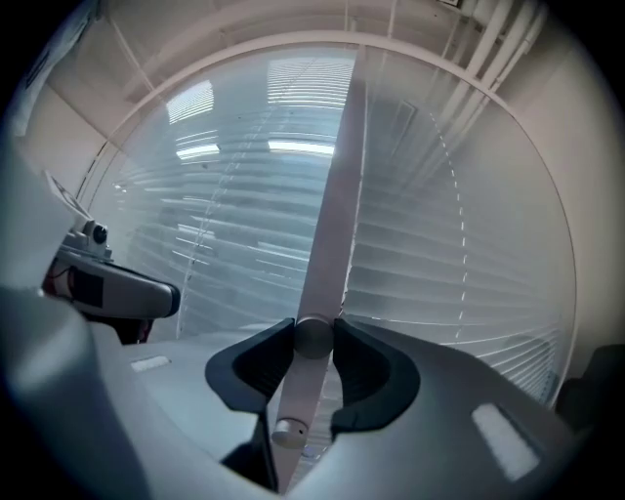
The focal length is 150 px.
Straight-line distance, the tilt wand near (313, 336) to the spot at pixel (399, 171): 233 mm.
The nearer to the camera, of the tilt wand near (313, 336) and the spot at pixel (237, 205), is the tilt wand near (313, 336).
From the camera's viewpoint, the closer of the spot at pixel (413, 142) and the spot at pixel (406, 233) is the spot at pixel (406, 233).
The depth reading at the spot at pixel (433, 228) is 162 mm.
